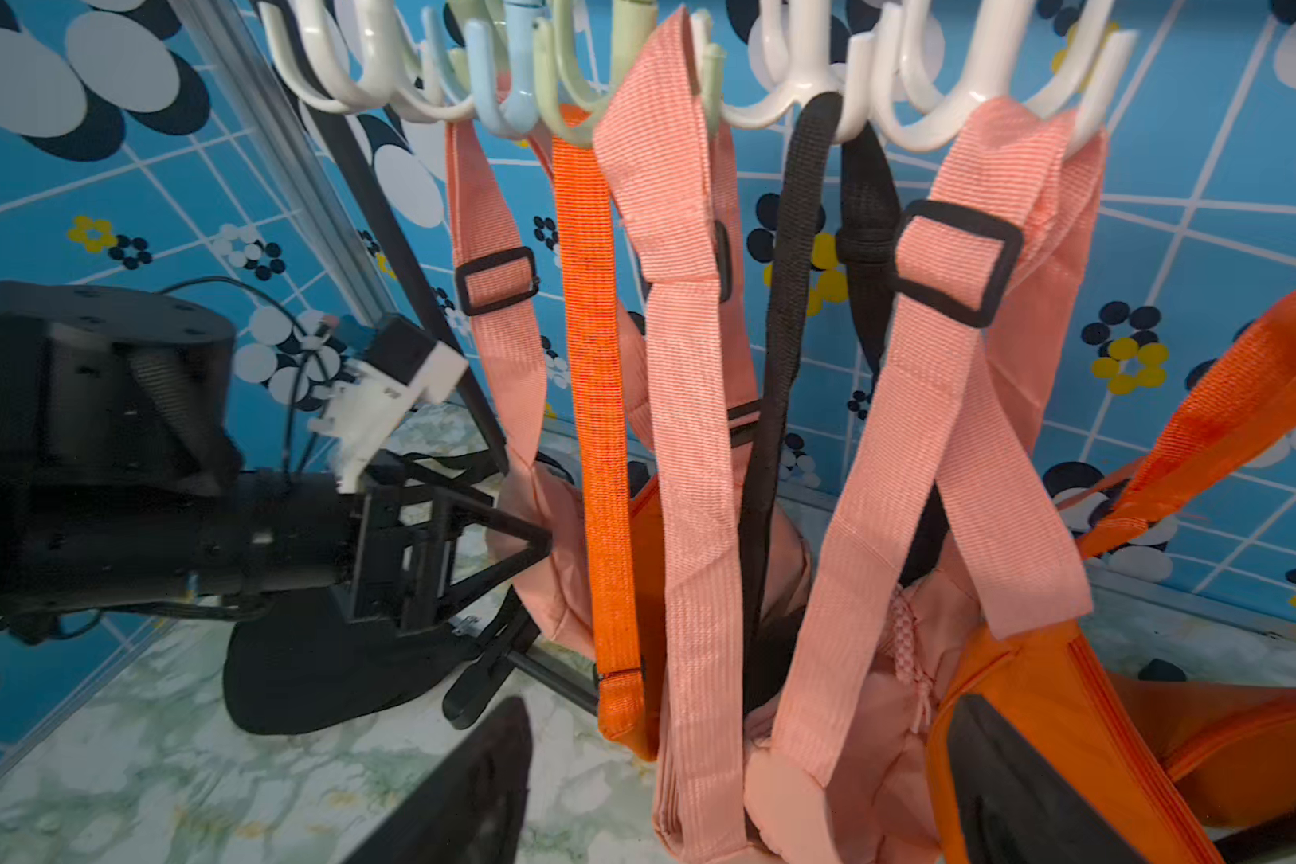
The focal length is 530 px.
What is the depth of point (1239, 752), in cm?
30.4
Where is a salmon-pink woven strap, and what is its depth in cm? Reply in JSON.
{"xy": [648, 140], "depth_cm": 18.7}
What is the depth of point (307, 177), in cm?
66.4
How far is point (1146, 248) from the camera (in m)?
0.40
